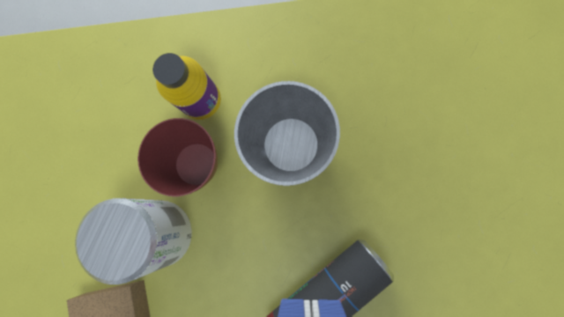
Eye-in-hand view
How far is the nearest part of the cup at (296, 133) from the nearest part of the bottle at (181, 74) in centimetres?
4.6 cm
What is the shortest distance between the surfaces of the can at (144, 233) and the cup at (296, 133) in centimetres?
9.2 cm
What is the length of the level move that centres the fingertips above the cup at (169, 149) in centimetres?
15.9 cm
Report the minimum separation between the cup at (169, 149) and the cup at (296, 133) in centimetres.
2.3 cm
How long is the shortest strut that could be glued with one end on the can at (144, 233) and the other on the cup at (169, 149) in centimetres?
1.2 cm
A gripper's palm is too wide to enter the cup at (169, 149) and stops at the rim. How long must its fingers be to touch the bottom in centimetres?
6.9 cm
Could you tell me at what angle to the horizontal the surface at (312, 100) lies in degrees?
78°
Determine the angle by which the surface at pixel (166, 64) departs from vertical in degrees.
90°
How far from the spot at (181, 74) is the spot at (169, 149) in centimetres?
10.7 cm
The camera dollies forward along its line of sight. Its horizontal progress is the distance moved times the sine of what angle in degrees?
8°
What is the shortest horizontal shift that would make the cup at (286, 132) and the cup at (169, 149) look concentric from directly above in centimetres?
11.1 cm
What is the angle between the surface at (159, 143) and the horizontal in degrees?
79°
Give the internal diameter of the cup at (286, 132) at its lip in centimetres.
9.3 cm
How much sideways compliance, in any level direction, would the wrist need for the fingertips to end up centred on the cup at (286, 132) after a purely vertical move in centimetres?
11.4 cm
